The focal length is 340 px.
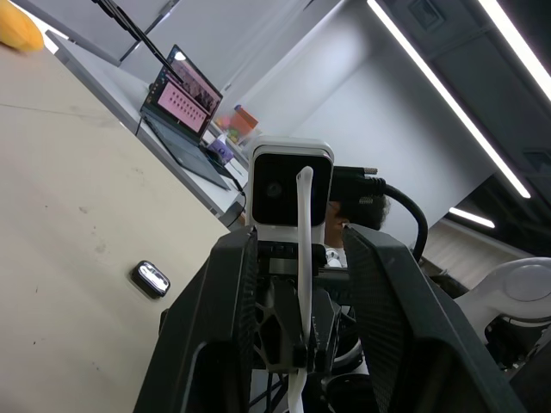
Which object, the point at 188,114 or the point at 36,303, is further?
the point at 188,114

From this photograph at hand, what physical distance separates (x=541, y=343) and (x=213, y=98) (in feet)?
4.141

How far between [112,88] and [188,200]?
1.777 ft

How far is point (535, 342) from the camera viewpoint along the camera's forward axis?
28.8 cm

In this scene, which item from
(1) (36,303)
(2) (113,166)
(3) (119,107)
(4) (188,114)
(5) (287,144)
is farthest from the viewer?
(4) (188,114)

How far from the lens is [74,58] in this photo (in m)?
0.961

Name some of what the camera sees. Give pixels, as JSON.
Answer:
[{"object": "bench", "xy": [77, 181]}]

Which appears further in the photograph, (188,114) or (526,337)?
(188,114)

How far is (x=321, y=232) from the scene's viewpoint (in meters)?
0.193

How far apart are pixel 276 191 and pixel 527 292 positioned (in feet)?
0.870

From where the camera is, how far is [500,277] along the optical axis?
0.317 m

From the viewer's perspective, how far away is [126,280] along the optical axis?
12.99 inches

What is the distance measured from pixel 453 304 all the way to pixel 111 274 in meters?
0.316

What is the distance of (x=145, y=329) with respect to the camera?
0.980 ft

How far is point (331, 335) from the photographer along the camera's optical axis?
0.110 m

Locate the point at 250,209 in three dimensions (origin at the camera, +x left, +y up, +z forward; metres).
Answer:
(0.012, -0.001, 0.190)

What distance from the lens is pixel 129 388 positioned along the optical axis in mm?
238

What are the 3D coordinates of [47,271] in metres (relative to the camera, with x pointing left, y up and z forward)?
(0.170, -0.049, 0.258)
